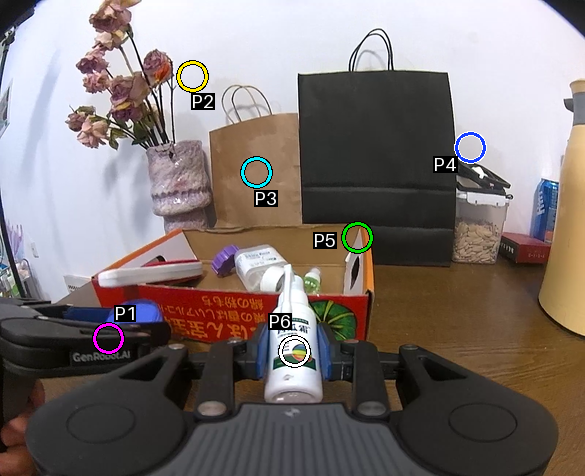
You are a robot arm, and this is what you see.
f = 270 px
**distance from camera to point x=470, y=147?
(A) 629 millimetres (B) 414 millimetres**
(B) 414 millimetres

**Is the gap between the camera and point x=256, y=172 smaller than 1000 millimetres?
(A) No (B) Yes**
(B) Yes

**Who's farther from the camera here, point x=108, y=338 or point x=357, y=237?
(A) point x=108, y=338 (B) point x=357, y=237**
(B) point x=357, y=237

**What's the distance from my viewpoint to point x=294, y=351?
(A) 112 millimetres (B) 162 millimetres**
(A) 112 millimetres

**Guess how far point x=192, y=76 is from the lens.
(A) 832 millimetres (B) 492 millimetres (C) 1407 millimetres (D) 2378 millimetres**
(B) 492 millimetres

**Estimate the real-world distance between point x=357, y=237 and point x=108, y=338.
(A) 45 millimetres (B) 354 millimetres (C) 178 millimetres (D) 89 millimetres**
(B) 354 millimetres

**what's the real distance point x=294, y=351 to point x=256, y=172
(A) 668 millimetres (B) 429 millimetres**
(B) 429 millimetres

